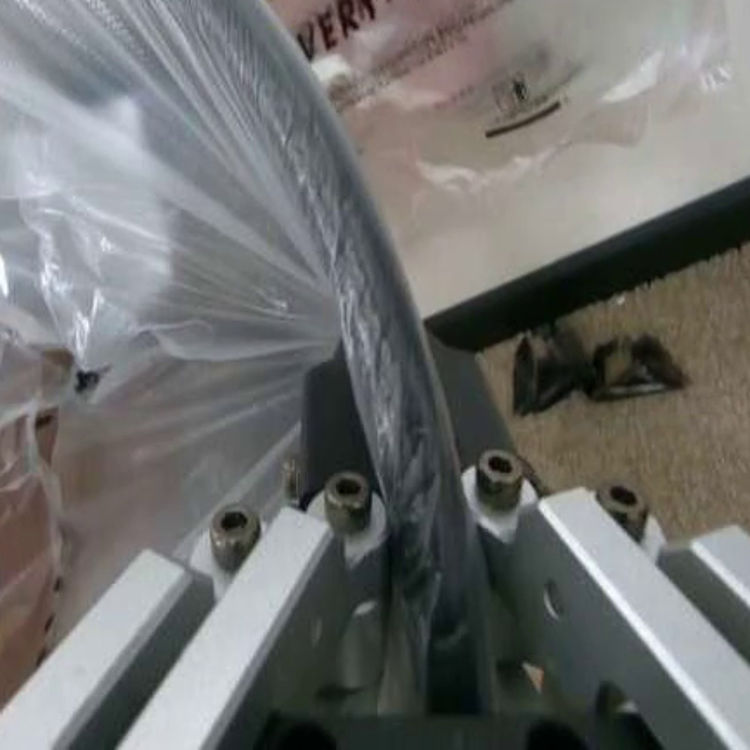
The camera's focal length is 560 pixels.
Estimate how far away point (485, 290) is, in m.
0.485
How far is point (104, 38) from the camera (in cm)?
13.1
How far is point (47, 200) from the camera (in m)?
0.152
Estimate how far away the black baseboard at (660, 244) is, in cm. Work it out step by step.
Actual size ~ 4.2 cm
Edge pixels: (650, 221), (672, 271)
Size in the image = sqrt((672 - 650)**2 + (271 - 221)**2) = 55 px
Depth = focal length * actual size / size in the image = 560 * 4.2 / 55 = 42.8 cm
